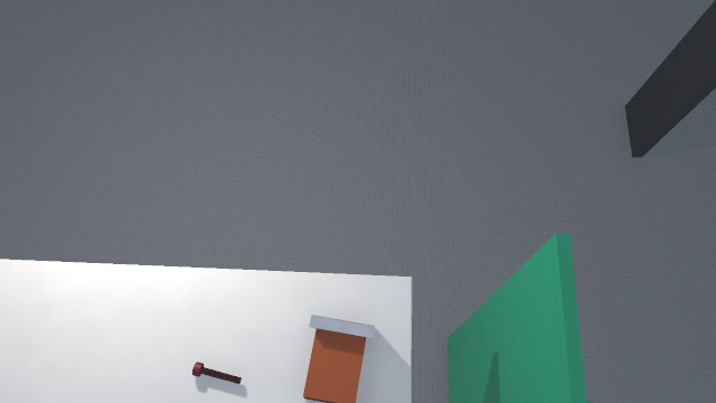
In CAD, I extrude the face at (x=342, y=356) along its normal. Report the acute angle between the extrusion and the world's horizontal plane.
about 90 degrees
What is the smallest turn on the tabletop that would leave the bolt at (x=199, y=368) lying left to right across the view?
about 14 degrees
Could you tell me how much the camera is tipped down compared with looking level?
about 68 degrees
